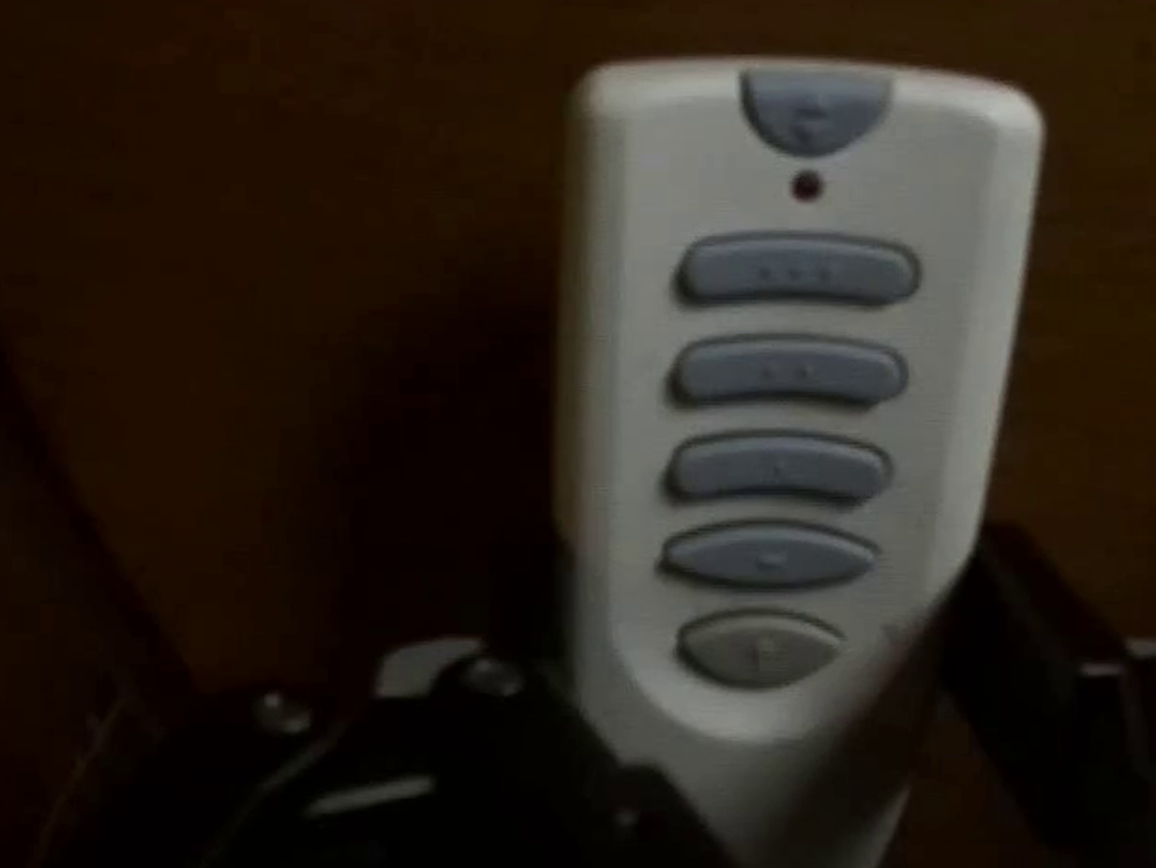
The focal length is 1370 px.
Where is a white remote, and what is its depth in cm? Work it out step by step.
Location: (787, 413)
Endpoints: (554, 456), (984, 504)
Span in the image = sqrt((984 - 554)^2 + (504 - 456)^2) = 433 px
Real span ≈ 4.6 cm
Distance = focal length * real span / span in the image = 1370 * 4.6 / 433 = 14.6 cm
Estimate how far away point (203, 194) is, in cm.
18.7
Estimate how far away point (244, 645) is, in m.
0.218
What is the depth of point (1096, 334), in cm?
18.0
